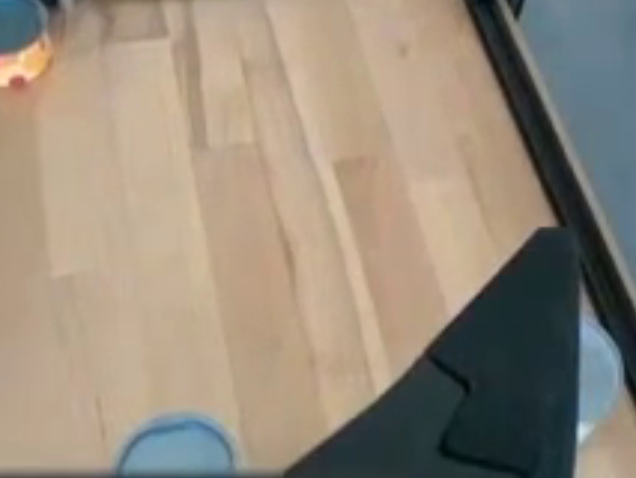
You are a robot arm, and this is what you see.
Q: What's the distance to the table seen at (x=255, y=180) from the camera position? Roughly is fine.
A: Around 70 cm.
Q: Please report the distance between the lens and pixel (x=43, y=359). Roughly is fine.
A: I'd say 62 cm.
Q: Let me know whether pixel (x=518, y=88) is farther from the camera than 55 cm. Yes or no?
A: Yes.
